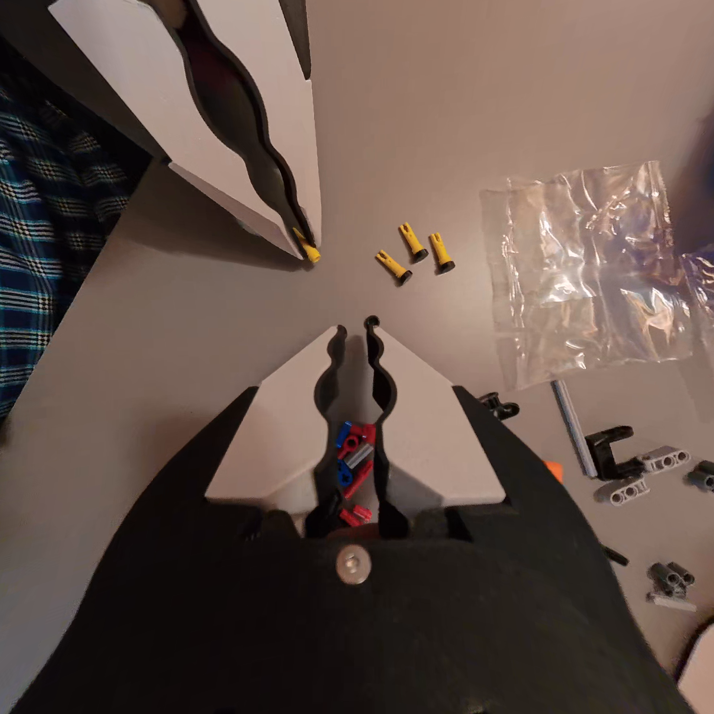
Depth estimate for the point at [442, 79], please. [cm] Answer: Around 16.6 cm
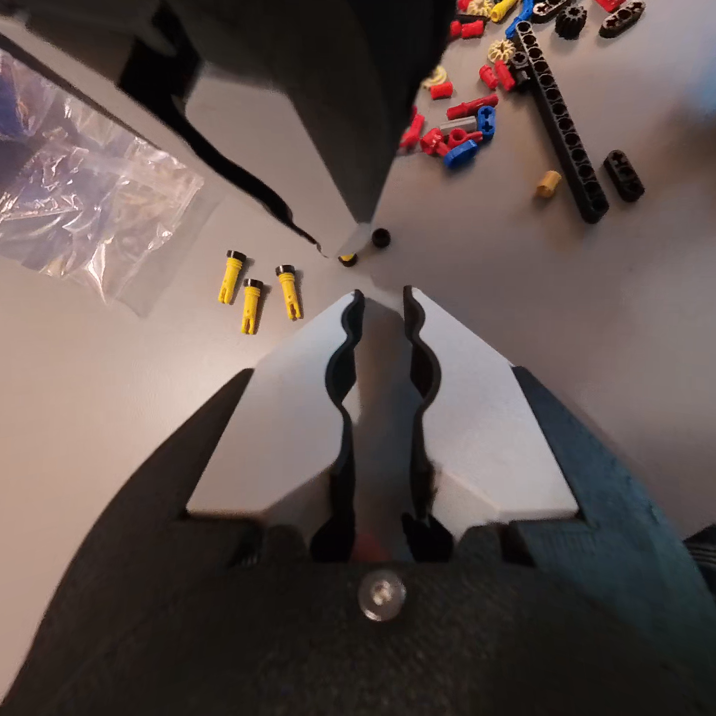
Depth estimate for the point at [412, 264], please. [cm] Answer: Around 15.4 cm
